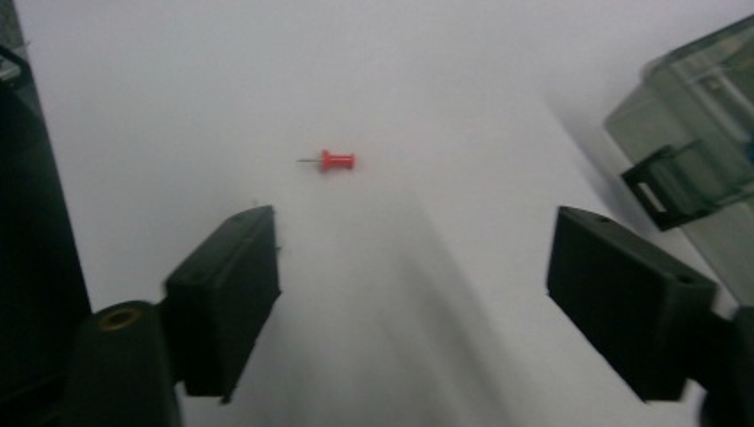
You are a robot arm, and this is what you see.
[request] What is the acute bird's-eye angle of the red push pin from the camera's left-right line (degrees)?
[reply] 6 degrees
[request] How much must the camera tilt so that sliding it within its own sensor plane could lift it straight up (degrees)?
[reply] 72 degrees
